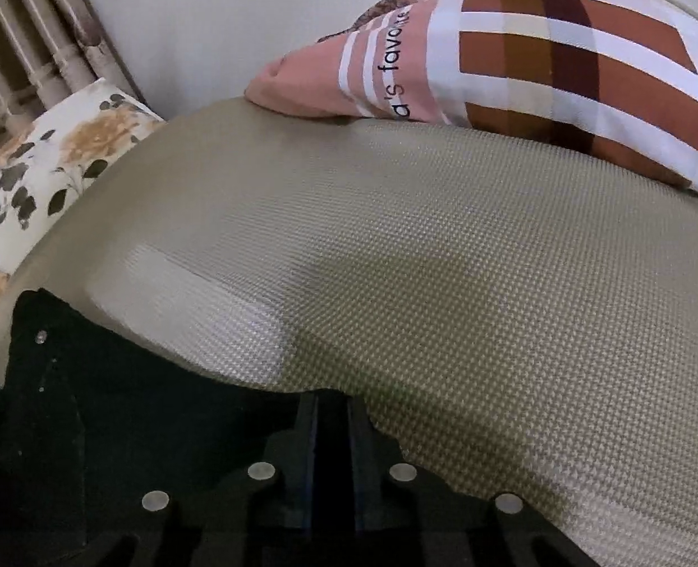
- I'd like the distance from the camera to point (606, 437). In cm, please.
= 8.9
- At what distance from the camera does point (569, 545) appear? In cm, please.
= 4.6
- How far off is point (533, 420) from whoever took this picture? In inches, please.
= 4.0
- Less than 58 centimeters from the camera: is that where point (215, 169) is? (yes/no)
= Yes.
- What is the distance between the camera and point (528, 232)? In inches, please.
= 6.0
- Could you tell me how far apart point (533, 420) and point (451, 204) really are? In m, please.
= 0.120
